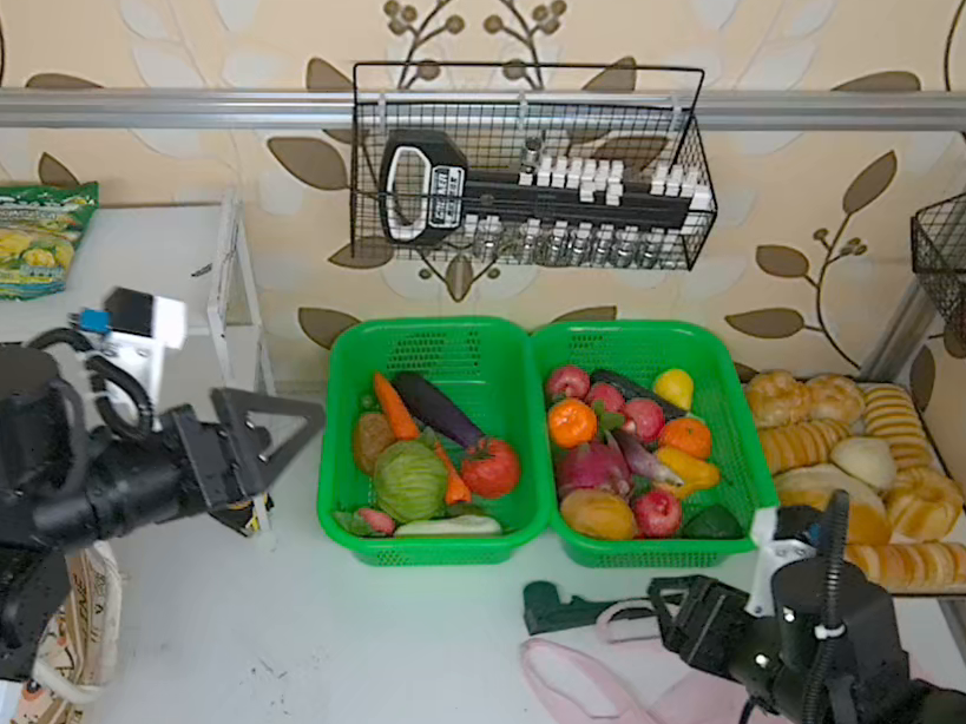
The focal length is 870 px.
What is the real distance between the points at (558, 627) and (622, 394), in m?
0.349
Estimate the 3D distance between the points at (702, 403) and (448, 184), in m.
0.513
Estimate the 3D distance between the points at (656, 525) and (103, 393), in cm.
69.1
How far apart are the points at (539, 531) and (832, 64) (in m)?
0.565
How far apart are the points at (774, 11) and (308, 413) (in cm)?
67.8
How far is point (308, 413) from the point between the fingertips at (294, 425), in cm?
4.5
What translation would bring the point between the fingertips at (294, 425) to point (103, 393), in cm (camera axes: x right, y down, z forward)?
-10.7, -1.5, -7.2
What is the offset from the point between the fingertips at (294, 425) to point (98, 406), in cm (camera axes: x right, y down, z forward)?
-10.9, -0.7, -7.3
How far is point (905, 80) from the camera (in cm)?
92.3
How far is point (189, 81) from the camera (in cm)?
91.9
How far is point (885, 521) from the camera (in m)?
1.046
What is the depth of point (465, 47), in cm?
90.0
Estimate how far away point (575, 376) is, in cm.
116.7
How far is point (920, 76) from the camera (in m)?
0.923
